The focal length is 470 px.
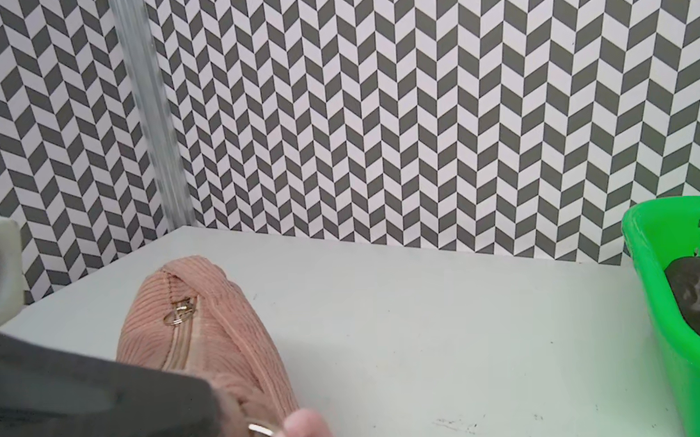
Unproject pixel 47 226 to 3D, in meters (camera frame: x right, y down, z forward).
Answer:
(-0.373, 0.013, 0.586)

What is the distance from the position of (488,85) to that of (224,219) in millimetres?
425

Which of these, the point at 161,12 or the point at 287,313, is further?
the point at 161,12

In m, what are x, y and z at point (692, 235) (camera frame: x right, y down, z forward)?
(0.296, 0.015, 0.396)

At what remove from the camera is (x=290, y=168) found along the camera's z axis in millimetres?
652

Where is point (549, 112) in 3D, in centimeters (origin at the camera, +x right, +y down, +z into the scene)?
(21.3, -10.3, 50.1)

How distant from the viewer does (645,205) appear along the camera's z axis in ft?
1.314

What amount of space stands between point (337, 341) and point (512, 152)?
0.281 metres

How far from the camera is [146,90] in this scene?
687 millimetres

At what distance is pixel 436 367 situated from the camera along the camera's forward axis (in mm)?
375

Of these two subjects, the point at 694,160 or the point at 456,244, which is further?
the point at 456,244

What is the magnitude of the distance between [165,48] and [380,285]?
0.440 m

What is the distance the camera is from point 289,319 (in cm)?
46.5

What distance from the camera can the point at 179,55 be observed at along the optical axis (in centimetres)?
66.7

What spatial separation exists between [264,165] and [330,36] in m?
0.191

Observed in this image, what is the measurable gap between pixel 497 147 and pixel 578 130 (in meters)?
0.084

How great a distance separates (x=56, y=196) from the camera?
1.946ft

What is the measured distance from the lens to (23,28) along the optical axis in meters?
0.555

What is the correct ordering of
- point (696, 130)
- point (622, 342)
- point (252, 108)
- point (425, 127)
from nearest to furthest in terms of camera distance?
point (622, 342) < point (696, 130) < point (425, 127) < point (252, 108)

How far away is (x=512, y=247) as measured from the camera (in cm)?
55.7

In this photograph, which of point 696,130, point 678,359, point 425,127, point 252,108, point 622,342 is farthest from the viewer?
point 252,108

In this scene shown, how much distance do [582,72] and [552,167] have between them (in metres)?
0.094
